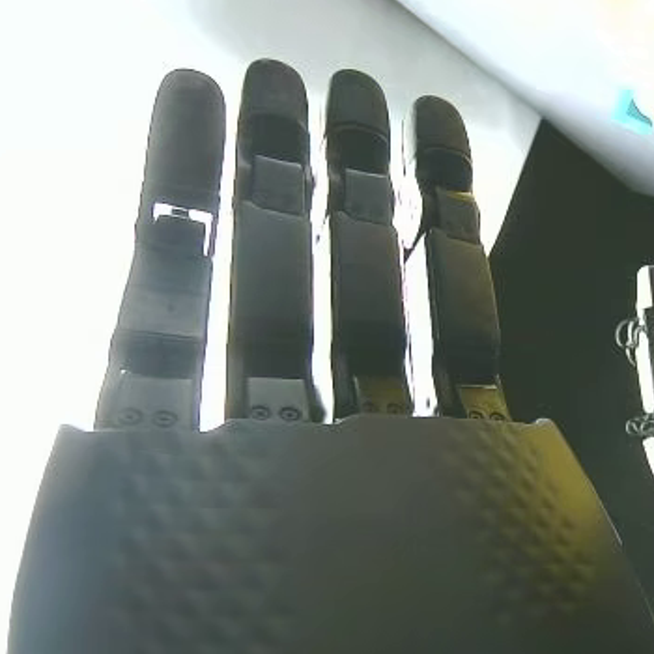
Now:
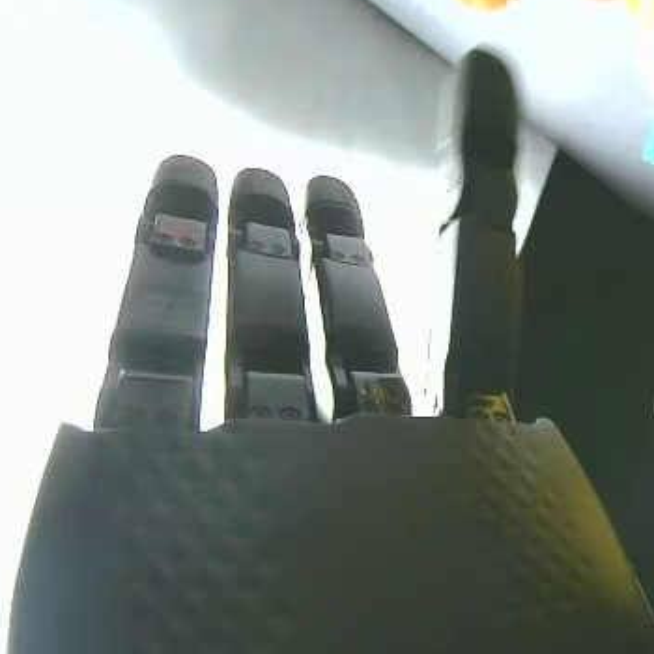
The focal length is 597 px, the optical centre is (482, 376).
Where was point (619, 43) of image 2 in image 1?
[580, 5]
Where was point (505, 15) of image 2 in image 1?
out of view
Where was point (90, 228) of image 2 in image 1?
[98, 164]
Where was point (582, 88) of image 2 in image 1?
[553, 53]
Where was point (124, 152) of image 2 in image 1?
[130, 95]
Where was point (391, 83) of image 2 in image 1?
[377, 46]
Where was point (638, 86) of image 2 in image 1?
[602, 49]
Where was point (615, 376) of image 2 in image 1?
[597, 345]
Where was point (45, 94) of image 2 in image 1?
[61, 38]
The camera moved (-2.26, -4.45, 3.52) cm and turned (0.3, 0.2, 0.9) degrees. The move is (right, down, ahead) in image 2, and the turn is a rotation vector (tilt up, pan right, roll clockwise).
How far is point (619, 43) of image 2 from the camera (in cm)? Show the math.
Match in image 1: (580, 5)
Lens distortion: too large to triangulate
Depth ~ 34.9 cm
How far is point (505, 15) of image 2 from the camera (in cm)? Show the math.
Match in image 1: out of view, so can't triangulate
Depth ~ 35.9 cm
